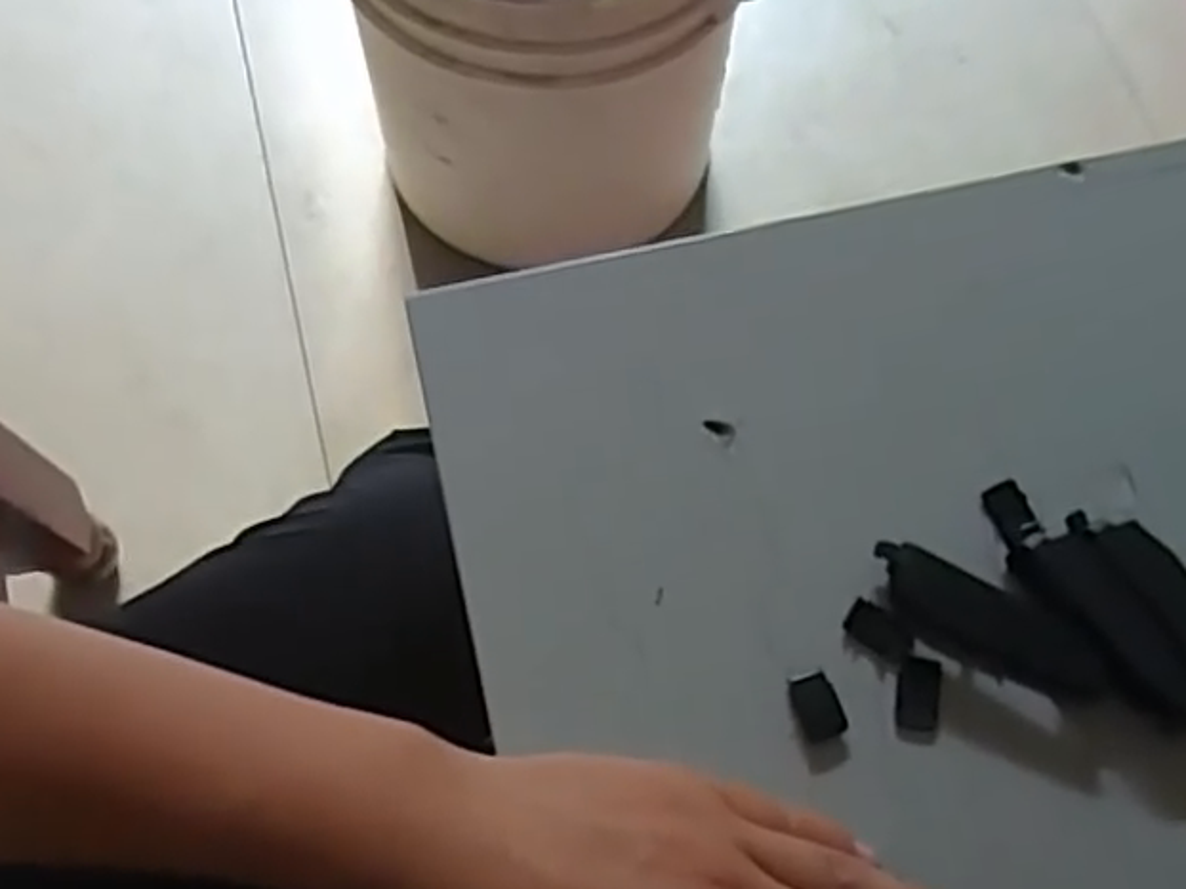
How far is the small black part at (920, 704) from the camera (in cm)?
36.1
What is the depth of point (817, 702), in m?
0.356
